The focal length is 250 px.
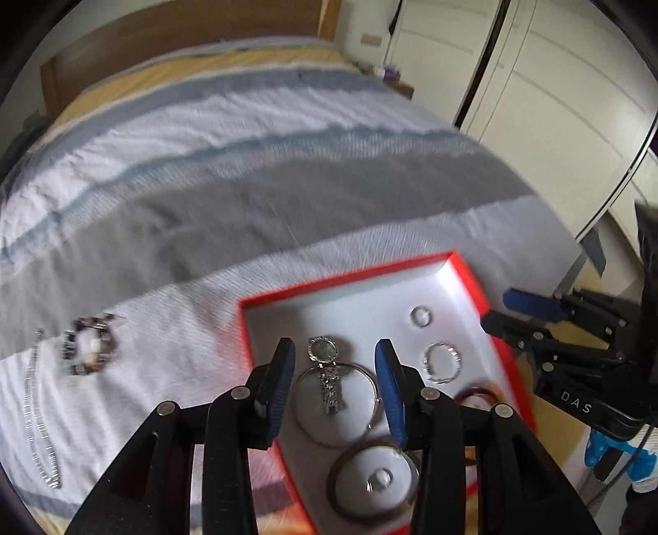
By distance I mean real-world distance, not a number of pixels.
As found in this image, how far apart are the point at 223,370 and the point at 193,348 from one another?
0.032 meters

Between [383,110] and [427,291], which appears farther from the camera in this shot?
[383,110]

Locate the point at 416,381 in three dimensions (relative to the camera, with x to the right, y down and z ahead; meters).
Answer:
(0.031, 0.039, 0.089)

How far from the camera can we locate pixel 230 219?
0.256 m

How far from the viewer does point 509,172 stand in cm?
49.4

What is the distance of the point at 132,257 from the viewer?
0.675 ft

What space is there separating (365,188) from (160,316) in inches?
11.17

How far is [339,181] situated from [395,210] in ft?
0.277

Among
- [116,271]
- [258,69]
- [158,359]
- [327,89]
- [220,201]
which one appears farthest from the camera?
[258,69]

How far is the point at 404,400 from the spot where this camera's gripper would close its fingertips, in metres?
0.059

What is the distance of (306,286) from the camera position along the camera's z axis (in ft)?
0.624

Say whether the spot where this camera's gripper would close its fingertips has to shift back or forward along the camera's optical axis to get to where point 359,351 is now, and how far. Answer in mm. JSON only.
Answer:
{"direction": "forward", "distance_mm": 74}

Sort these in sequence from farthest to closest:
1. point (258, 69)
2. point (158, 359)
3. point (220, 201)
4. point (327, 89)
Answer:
point (258, 69) > point (327, 89) > point (220, 201) > point (158, 359)

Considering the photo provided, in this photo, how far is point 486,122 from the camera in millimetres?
1004

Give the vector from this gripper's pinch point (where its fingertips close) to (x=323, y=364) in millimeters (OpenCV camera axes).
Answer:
(-8, 31, 63)

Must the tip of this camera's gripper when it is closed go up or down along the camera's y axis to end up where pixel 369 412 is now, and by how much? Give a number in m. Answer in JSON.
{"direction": "down", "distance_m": 0.070}

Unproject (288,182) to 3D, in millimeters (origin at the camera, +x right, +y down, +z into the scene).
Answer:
(-59, -125, 305)

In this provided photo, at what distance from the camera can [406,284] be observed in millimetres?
244

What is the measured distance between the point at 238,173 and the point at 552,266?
52.4cm

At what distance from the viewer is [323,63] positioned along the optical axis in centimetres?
82.9

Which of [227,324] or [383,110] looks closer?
[227,324]

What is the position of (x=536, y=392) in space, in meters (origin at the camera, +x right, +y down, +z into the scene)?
(0.104, 0.057, 0.089)

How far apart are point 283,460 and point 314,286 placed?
0.127 m

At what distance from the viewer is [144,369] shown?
0.156m

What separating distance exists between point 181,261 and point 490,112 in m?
1.517

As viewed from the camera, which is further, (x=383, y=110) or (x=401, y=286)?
(x=383, y=110)

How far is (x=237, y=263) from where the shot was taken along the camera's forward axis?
0.228 m
